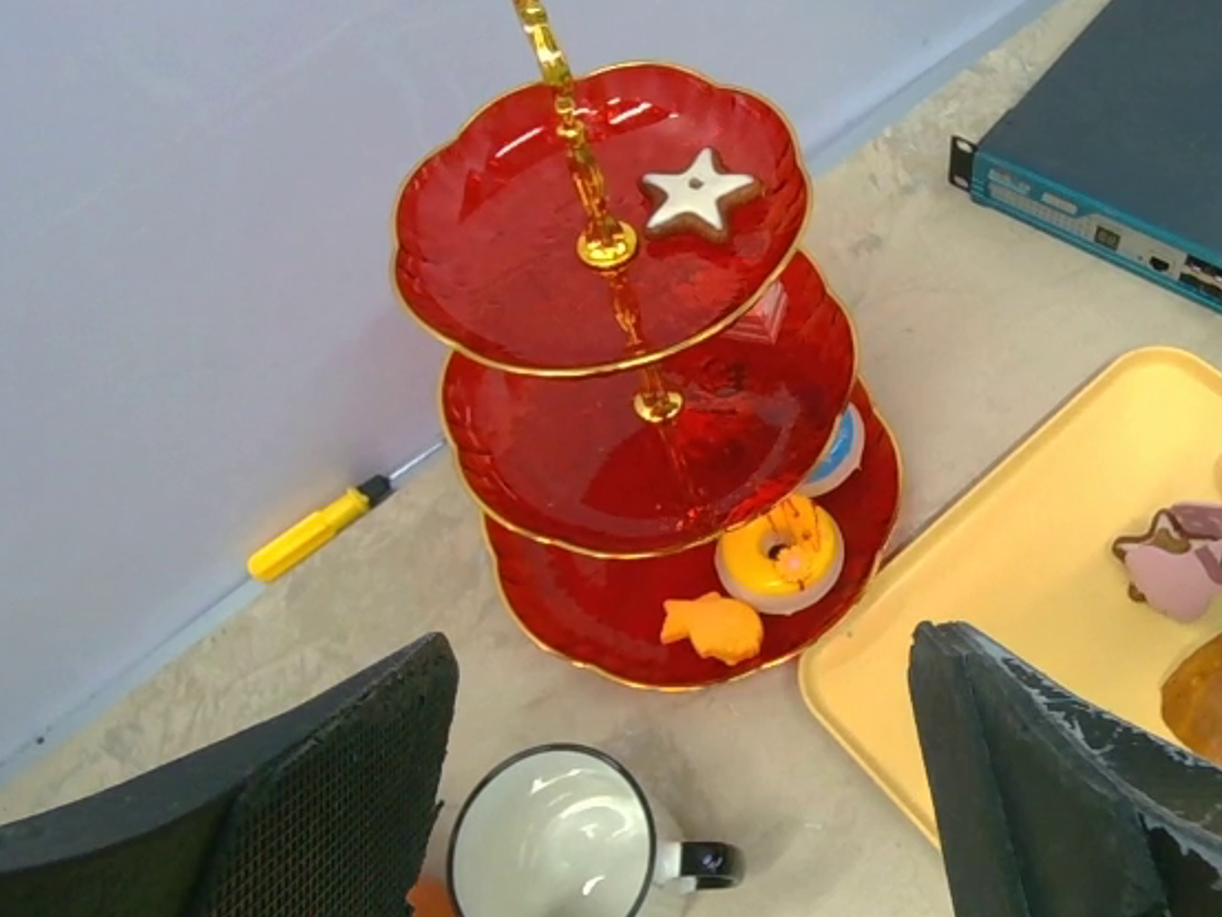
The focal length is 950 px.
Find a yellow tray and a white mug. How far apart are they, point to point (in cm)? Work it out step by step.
Yellow tray: pixel (1035, 498), depth ≈ 53.4 cm
White mug: pixel (560, 851), depth ≈ 46.4 cm
Gap across the image ≈ 30.7 cm
Depth gap = 53.4 − 46.4 = 7.0 cm
Total distance = √(gap across the image² + depth gap²) = √(30.7² + 7.0²) = 31.5 cm
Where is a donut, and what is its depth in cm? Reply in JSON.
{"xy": [781, 546], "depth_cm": 51.2}
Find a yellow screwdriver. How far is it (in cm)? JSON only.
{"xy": [317, 531], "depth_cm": 59.0}
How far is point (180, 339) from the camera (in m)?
0.480
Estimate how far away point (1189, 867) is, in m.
0.061
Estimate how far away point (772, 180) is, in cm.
35.8
